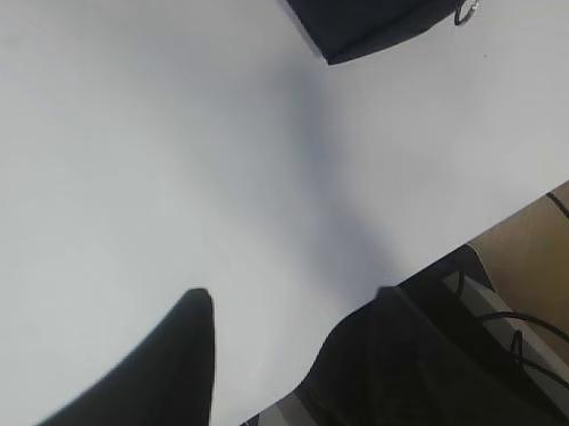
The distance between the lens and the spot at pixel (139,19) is 38.0 cm.
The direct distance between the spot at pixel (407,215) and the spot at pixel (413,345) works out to 34.6 cm.
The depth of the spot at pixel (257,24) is 39.5 cm.
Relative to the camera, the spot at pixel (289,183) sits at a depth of 41.2 cm.
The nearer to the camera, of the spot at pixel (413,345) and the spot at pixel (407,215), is the spot at pixel (413,345).
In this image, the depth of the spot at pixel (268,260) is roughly 41.5 cm.
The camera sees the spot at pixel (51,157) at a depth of 37.9 cm.
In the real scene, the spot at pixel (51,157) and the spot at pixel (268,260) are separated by 16.7 cm, point to point.
